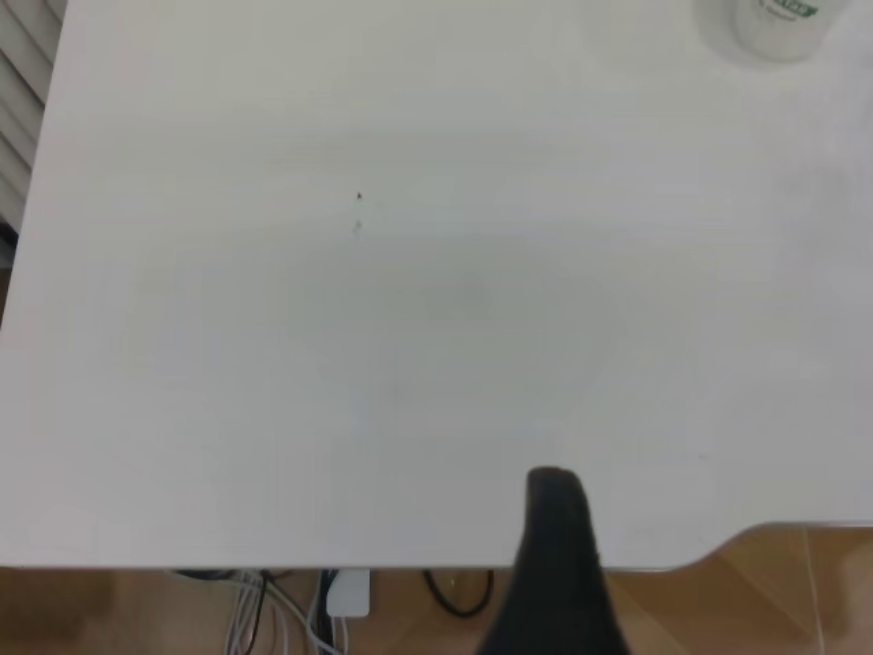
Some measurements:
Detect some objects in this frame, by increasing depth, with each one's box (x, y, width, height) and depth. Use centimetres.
- white power adapter: [326, 569, 44, 49], 121.0 cm
- black cable: [315, 569, 23, 78], 121.3 cm
- black cable: [175, 569, 61, 12], 128.4 cm

